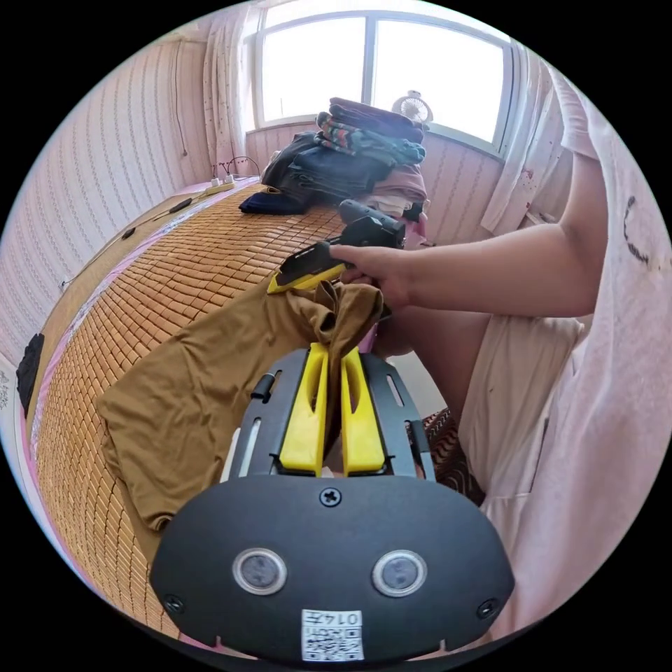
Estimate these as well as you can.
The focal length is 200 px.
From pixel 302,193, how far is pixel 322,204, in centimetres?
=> About 8.0 centimetres apart.
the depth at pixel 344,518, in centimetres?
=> It's about 3.9 centimetres away.
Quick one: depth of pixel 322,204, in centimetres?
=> 57.2 centimetres.
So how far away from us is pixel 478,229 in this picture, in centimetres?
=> Maybe 107.2 centimetres.
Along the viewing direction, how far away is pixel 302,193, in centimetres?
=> Roughly 51.8 centimetres from the viewpoint.
